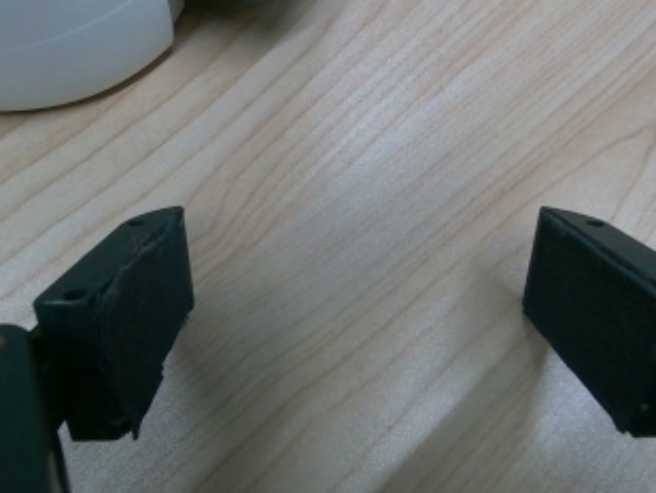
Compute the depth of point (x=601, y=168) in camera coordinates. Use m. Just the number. 0.120
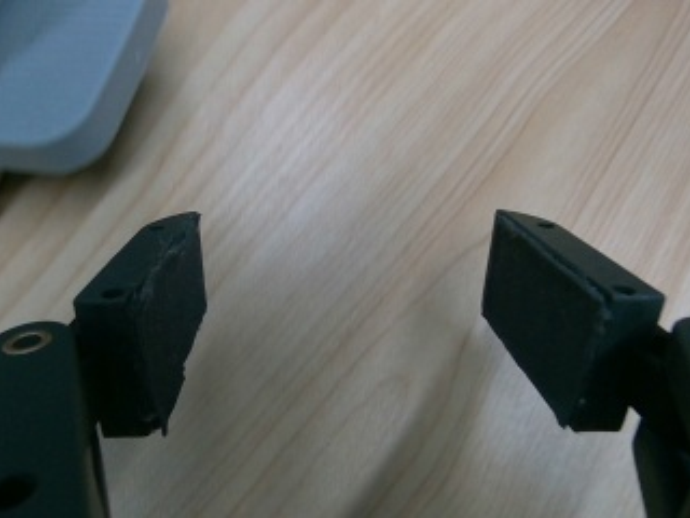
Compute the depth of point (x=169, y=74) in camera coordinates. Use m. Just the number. 0.147
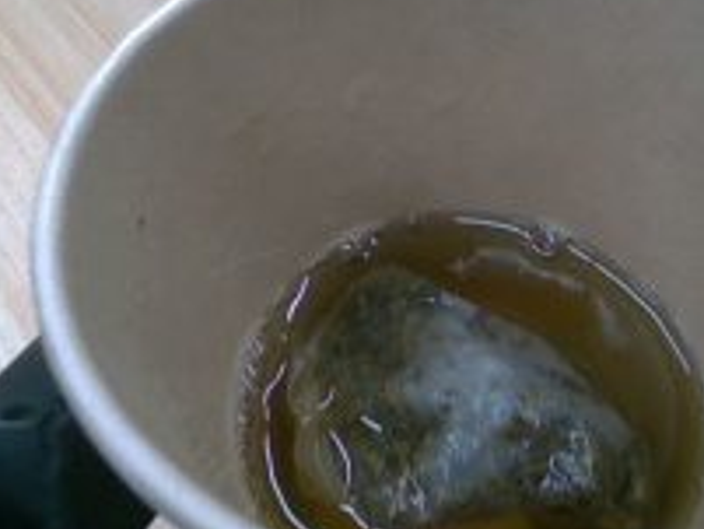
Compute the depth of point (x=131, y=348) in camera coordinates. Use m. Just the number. 0.062
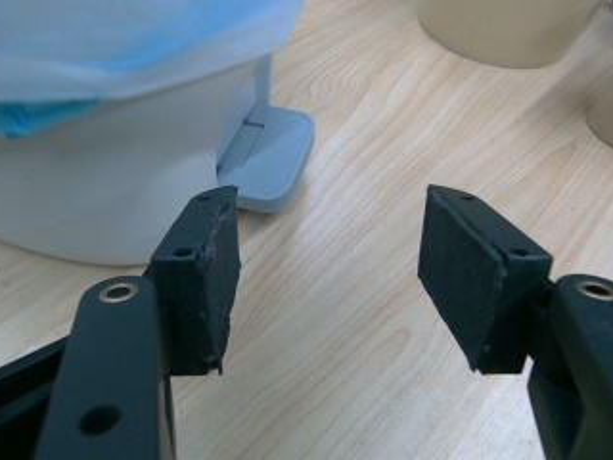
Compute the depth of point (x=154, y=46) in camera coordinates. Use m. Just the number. 0.115
